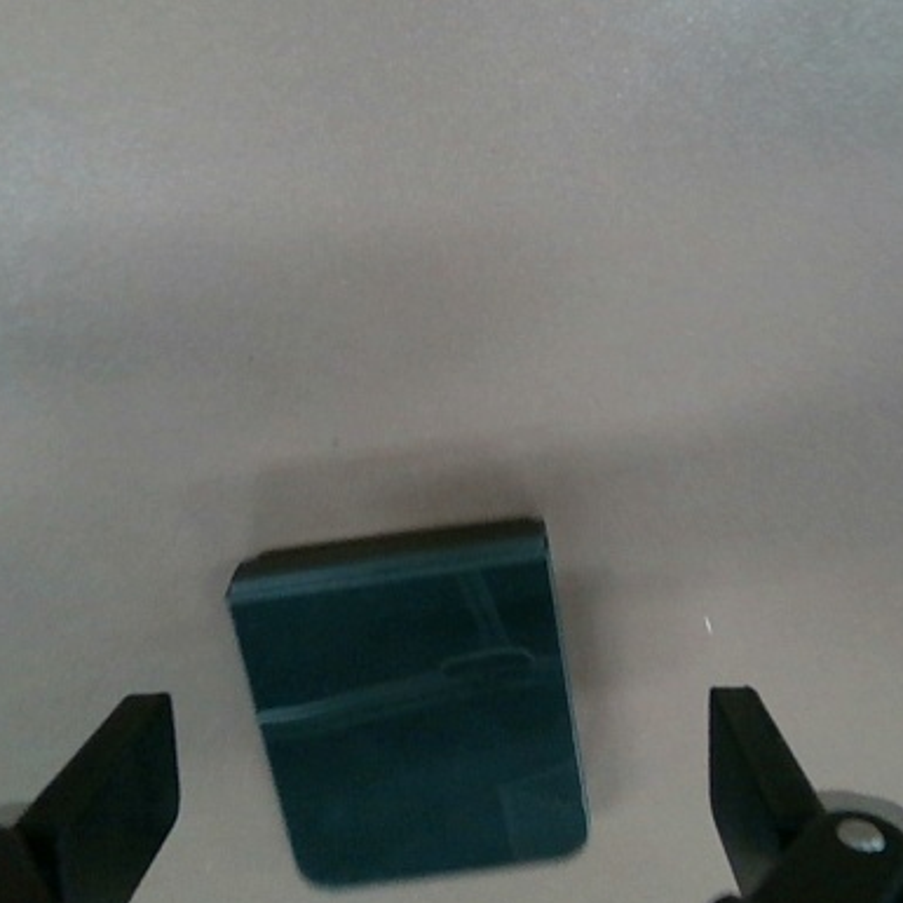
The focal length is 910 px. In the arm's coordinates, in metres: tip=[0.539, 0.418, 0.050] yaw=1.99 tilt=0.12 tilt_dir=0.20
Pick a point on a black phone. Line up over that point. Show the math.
Black phone: at (409, 702)
Going straight down, the gripper lands at: (454, 618)
Offset right in the image: about -0.011 m
Offset up in the image: about -0.020 m
Image right, in the arm's axes = (cos(yaw), sin(yaw)) = (cos(1.99), sin(1.99)) = (-0.407, 0.913)
Image up, in the arm's axes = (-sin(yaw), cos(yaw)) = (-0.913, -0.407)
Move = offset right * image right + offset up * image up = -0.011 * (-0.407, 0.913) + (-0.020) * (-0.913, -0.407) = (0.023, -0.002) m
Target = tip + move = (0.539, 0.418) + (0.023, -0.002) = (0.562, 0.416) m
Distance to move = sqrt(0.023^2 + (-0.002)^2) = 0.023 m
Lined up before the move (within 0.02 m)? 0.023 >= 0.02, so no
